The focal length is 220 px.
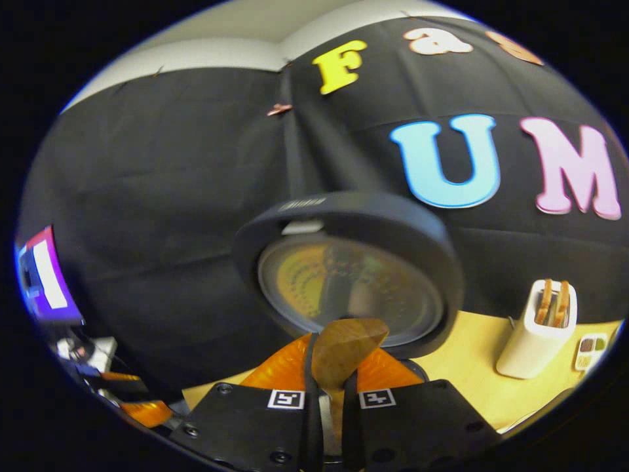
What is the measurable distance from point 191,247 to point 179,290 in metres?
0.230

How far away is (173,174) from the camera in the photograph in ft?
2.452

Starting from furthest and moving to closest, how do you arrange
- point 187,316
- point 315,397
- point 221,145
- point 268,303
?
point 221,145, point 187,316, point 268,303, point 315,397

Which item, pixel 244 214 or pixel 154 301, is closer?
pixel 154 301

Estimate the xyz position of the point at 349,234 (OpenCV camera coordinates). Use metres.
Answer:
(0.022, -0.001, 0.132)

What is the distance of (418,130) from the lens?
1.827 ft

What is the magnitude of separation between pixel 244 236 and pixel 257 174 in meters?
0.911

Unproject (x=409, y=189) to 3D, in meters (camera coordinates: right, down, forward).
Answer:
(0.314, -0.177, 0.640)

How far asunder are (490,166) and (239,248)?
675mm

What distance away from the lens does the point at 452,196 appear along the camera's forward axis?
54.8 cm

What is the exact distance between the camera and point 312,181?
2.945ft

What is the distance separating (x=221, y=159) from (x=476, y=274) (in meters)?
1.177

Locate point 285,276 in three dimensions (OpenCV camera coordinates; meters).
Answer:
(-0.031, 0.048, 0.220)

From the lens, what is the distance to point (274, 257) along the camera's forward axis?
0.647 ft

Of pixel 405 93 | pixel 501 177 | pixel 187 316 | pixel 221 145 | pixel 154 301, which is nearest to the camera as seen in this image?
pixel 501 177

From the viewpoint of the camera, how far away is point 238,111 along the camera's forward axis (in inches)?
37.63

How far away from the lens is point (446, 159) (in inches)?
20.73

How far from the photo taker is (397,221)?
11.3 cm

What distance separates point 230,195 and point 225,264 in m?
0.378

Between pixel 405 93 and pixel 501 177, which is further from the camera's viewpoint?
pixel 405 93

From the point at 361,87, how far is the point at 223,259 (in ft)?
3.489

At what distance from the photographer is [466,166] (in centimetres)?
48.9
